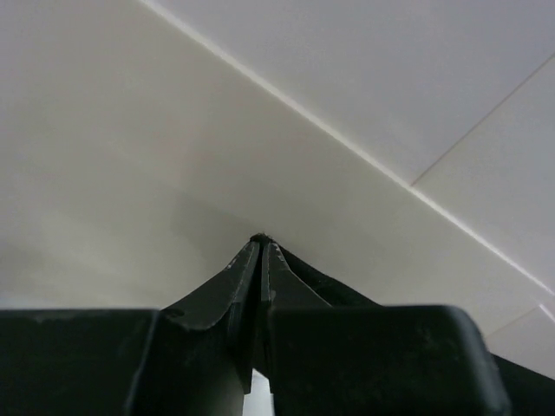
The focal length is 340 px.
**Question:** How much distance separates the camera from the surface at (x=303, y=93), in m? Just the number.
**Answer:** 0.430

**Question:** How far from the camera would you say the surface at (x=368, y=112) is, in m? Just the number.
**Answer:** 0.455

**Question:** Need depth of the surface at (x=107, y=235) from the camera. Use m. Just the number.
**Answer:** 0.529

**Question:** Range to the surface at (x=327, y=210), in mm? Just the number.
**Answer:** 542

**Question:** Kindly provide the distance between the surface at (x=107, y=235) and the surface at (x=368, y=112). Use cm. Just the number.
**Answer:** 43.3

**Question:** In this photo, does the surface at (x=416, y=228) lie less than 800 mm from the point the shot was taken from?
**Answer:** yes

